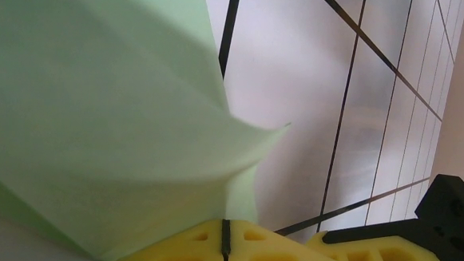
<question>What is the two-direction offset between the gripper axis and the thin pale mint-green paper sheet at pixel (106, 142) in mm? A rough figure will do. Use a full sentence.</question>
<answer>Before approaching the thin pale mint-green paper sheet, the arm must first move 24 mm left and 40 mm up.</answer>
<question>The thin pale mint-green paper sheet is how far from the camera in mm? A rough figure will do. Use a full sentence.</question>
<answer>The thin pale mint-green paper sheet lies at roughly 63 mm from the camera.</answer>
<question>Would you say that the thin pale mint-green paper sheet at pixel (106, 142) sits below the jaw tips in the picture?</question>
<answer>No.</answer>
